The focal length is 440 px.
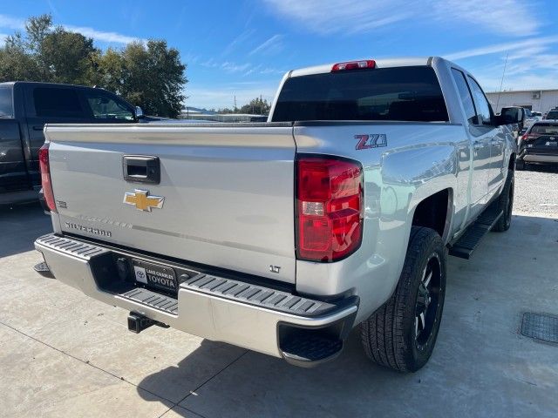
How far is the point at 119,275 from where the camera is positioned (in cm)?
273

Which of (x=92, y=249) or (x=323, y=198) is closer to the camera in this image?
(x=323, y=198)

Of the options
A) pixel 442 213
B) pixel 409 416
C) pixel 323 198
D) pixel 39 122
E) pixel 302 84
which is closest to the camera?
pixel 323 198

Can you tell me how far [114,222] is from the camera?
2.67m

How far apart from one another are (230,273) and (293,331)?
1.50 feet

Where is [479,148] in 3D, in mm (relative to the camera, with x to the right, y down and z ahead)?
(1799, -542, 3932)

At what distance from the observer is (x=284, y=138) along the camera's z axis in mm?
1948

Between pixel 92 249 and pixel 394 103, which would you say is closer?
pixel 92 249

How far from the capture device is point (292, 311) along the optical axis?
6.20ft

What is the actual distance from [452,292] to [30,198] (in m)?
6.62

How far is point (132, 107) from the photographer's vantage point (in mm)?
8539

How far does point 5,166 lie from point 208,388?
5741mm

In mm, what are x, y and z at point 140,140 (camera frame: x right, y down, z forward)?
(-764, -378, 2428)

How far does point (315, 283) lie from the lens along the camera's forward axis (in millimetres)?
1988

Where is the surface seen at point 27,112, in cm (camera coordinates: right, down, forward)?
(-396, -152, 691)

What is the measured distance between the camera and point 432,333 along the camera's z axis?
2.97 metres

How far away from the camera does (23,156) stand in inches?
270

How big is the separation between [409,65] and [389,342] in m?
2.34

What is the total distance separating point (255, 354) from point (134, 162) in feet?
5.16

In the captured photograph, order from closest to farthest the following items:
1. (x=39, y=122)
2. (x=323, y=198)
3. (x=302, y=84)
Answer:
(x=323, y=198) → (x=302, y=84) → (x=39, y=122)

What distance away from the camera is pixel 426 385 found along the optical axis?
2.72m

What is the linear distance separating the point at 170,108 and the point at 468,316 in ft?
118

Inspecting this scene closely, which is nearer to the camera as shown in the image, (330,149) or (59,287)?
(330,149)
